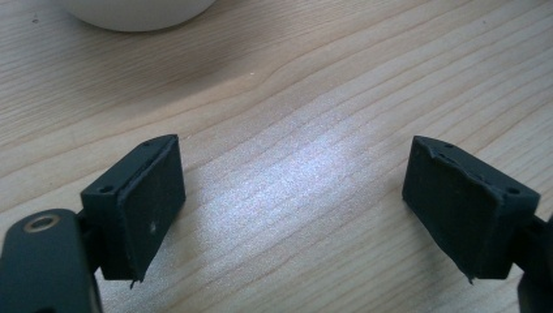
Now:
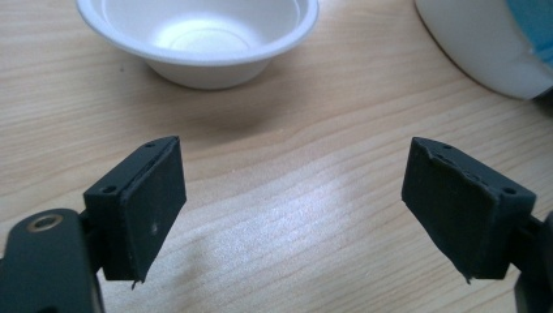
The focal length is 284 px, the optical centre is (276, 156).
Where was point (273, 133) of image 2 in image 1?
[240, 79]
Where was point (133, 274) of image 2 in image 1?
on the gripper
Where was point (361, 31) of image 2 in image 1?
out of view
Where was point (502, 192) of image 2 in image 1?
on the gripper
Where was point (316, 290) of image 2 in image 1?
[310, 287]
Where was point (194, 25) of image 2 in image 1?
out of view
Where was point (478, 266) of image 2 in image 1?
on the gripper
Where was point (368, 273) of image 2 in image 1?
[382, 255]
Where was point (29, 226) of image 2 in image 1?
on the gripper
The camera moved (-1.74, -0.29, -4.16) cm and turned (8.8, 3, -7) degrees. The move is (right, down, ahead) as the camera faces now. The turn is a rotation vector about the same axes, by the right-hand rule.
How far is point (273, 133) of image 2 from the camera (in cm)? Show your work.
Match in image 1: (240, 79)
Lens distortion: small
Without the rotation = (240, 79) rotated by (-8.8, -3, 7) degrees = (233, 119)
Shift in x = 233 - 273 = -40 px
Pixels from centre = 233 - 276 = -43 px
Depth = (focal length * move right - pixels from centre * move ahead) / shift = (284 * (-1.74) - (-43) * (-4.16)) / (-40) = (-494.16 - 178.88) / (-40) = -673.04 / (-40) = 16.8 cm
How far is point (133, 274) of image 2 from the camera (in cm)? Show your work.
Match in image 1: it moves with the camera, so can't triangulate
Depth by eye ≈ 6.9 cm
